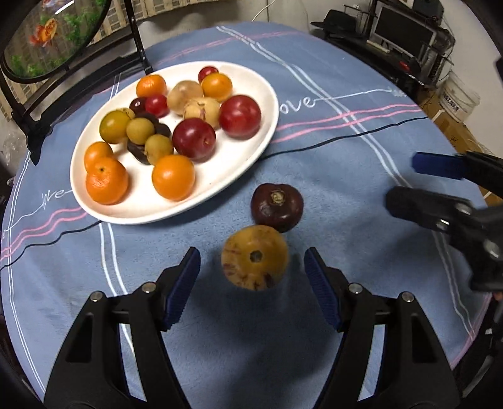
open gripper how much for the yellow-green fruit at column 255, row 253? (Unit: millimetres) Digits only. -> 43
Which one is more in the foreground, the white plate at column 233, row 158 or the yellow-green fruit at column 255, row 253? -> yellow-green fruit
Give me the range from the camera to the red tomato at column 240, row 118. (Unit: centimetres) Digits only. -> 16.1
